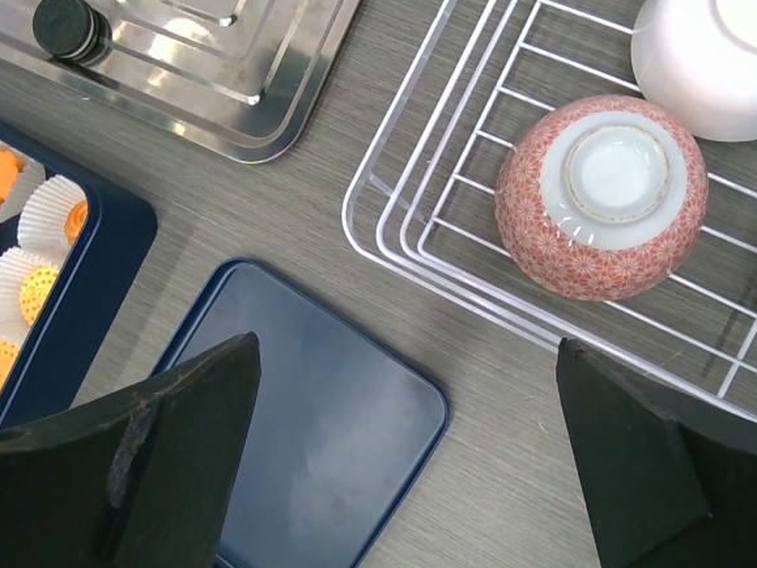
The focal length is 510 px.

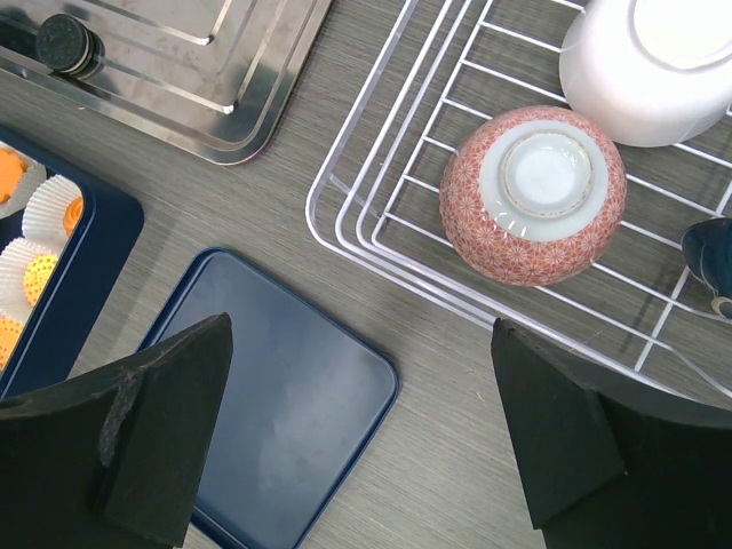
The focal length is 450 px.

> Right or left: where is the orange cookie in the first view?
Left
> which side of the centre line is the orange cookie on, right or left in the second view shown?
Left
